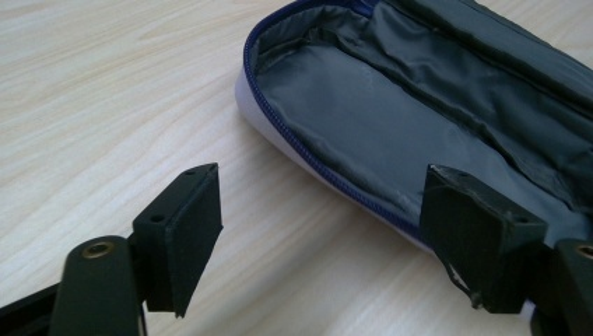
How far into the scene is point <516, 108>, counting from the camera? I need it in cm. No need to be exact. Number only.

19

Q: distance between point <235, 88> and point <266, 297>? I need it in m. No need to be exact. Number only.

0.11

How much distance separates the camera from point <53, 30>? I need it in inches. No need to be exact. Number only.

7

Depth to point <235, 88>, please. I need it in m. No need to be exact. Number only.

0.17

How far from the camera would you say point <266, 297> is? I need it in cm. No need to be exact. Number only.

14

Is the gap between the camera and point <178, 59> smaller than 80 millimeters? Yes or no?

no

